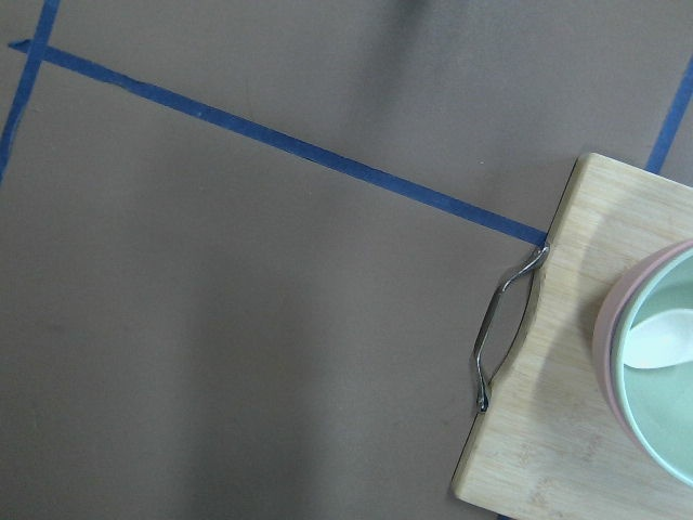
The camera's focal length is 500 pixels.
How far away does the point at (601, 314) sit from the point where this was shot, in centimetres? 28.4 centimetres
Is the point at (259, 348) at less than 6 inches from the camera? No
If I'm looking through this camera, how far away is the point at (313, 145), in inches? 12.8 inches
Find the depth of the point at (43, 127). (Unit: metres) 0.326 metres
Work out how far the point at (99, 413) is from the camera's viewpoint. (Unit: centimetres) 34.0 centimetres
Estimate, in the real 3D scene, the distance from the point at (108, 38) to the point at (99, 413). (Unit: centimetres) 24.8 centimetres
